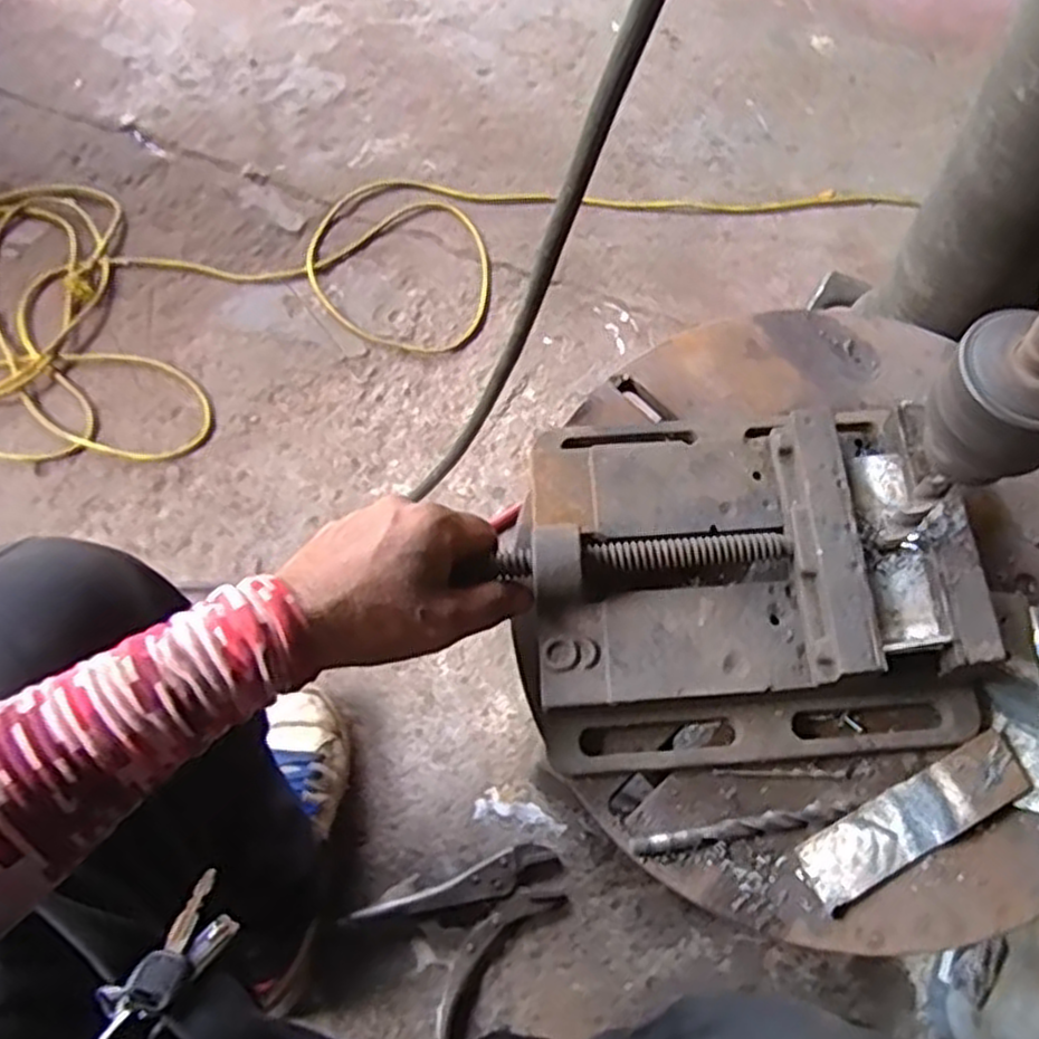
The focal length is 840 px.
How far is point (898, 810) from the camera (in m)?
0.438
